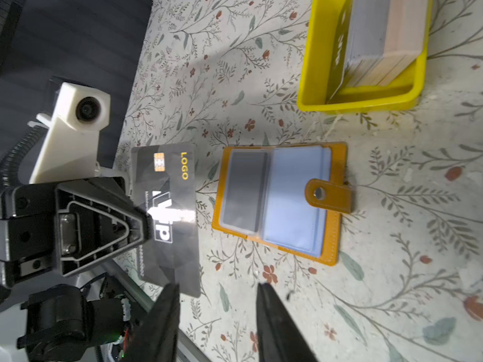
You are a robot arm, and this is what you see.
The black VIP credit card at <162, 164> sits toward which compass direction, west or east, if this photo was taken with the camera level and looking north?
A: east
B: west
B: west
To move the black VIP credit card at <162, 164> off the picture by the shortest route, should it be slid right or left?
A: right
B: left
B: left
After a vertical flip (top swapped with bottom), which half of the image would the part of the yellow tray at <314, 94> be in, right or left?
A: right
B: left
A: right
